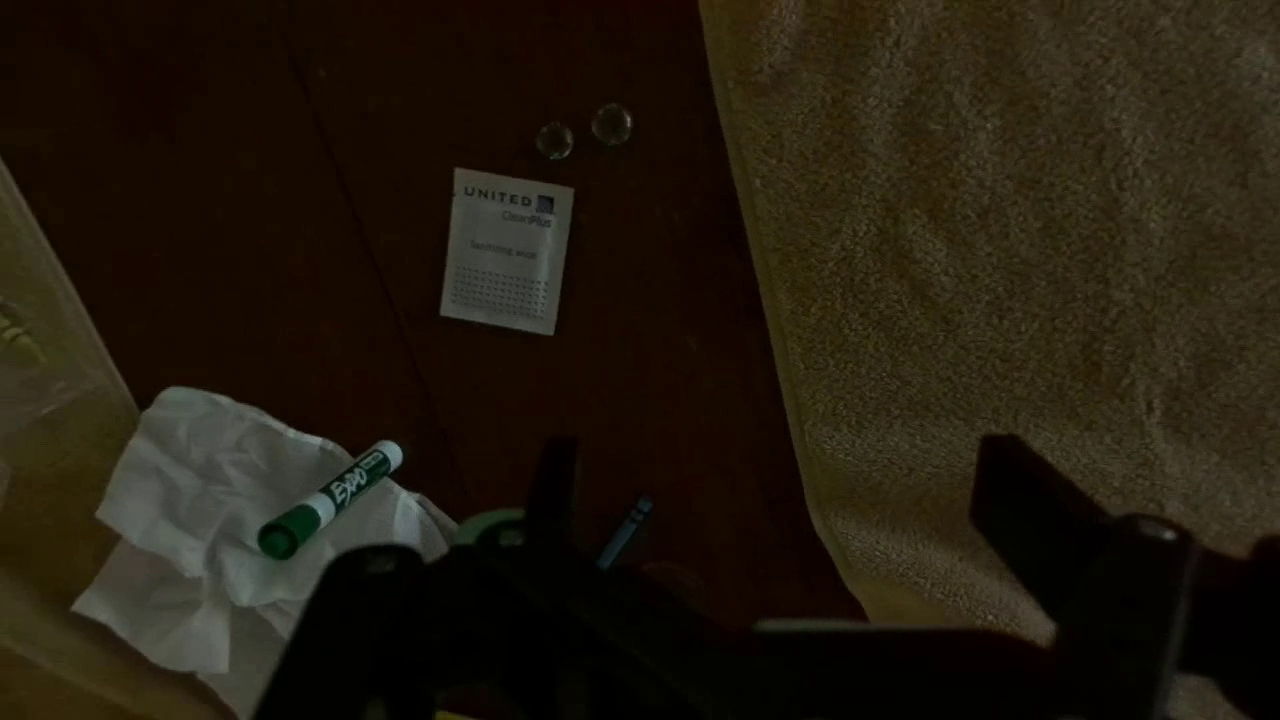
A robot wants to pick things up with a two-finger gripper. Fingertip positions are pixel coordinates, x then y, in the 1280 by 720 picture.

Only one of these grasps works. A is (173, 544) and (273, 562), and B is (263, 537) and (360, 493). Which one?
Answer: B

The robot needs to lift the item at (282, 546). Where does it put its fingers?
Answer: [[283, 481], [339, 546]]

